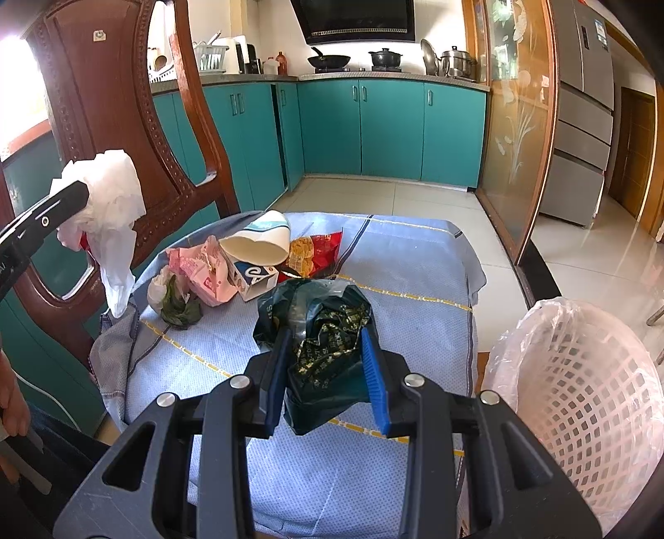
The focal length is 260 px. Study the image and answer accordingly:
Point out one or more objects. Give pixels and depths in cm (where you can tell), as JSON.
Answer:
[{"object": "blue cloth", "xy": [324, 477], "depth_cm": 13.6}, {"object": "dark green bag", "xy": [328, 332], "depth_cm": 11.5}, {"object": "white basket", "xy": [598, 398]}]

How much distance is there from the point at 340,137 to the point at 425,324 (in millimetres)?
1624

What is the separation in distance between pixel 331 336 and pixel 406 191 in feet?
5.31

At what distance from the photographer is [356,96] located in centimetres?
135.6

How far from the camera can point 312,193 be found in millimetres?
1581

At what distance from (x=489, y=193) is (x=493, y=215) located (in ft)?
0.58

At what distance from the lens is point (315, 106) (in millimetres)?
1455

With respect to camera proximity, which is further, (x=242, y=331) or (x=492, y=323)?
(x=492, y=323)

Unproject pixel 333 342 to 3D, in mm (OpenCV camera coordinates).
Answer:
(2, 33, 113)

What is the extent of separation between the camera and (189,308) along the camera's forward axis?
26.2 centimetres

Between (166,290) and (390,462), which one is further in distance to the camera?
(166,290)

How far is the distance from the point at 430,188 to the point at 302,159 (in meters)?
0.91

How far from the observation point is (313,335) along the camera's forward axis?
0.374 ft

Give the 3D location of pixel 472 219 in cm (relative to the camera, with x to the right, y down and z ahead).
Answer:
(81.6, -28.4, 127.0)

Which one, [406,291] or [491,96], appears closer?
[406,291]

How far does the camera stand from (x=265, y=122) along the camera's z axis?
1.15 meters

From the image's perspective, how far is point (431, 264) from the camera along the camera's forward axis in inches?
12.00

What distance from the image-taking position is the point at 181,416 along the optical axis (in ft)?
0.20
